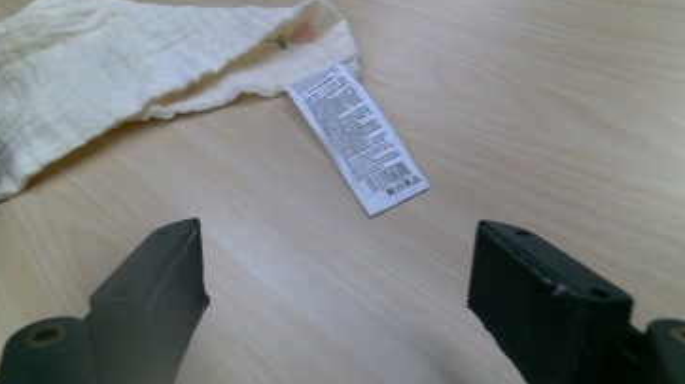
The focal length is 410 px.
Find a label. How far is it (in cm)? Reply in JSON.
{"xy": [358, 135], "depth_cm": 17.9}
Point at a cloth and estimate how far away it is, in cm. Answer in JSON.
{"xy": [89, 57], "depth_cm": 26.2}
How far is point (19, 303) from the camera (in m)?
0.164
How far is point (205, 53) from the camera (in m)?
0.237
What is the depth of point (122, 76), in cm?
24.6
